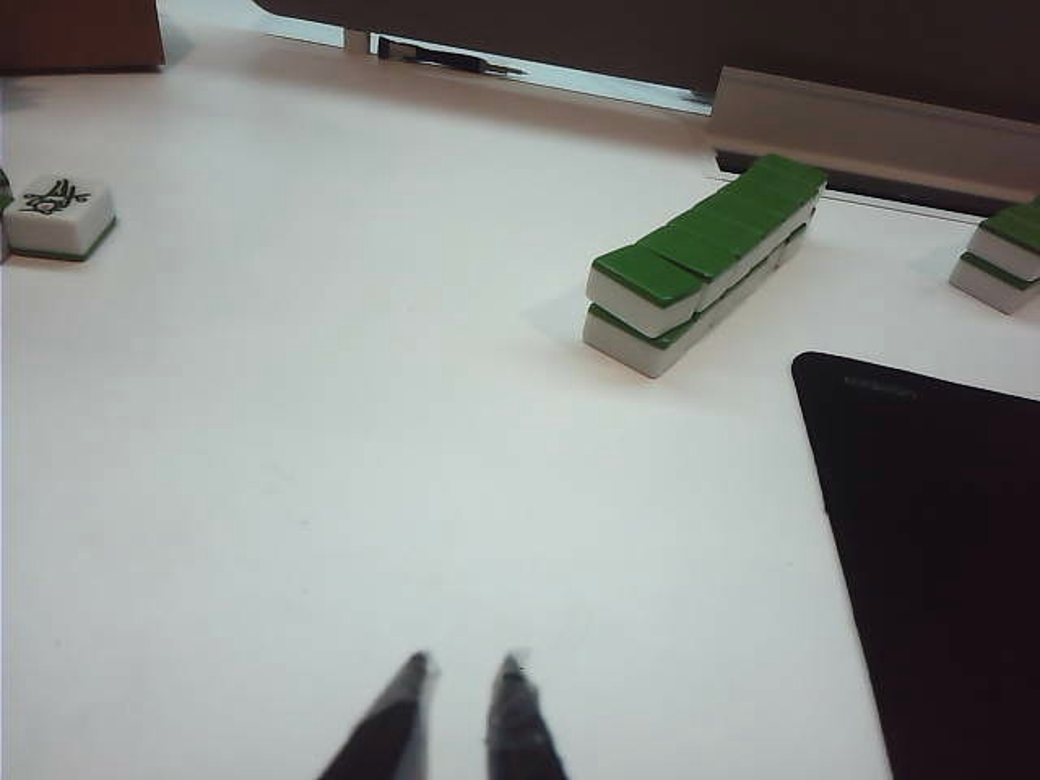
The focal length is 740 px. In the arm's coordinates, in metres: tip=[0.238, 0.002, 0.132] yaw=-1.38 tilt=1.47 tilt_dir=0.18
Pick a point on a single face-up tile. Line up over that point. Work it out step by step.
Single face-up tile: pixel (60, 213)
Going straight down, the gripper lands: below the image
Offset right in the image ≈ -0.206 m
Offset up in the image ≈ 0.269 m
Image right, in the arm's axes = (cos(yaw), sin(yaw)) = (cos(-1.38), sin(-1.38)) = (0.190, -0.982)
Image up, in the arm's axes = (-sin(yaw), cos(yaw)) = (0.982, 0.190)
Move = offset right · image right + offset up · image up = -0.206 · (0.190, -0.982) + 0.269 · (0.982, 0.190) = (0.225, 0.253) m
Goal = tip + move = (0.238, 0.002) + (0.225, 0.253) = (0.463, 0.255) m
Length of the move = √(0.225² + 0.253²) = 0.339 m
Lined up before moving (within 0.02 m)? 0.339 ≥ 0.02, so no
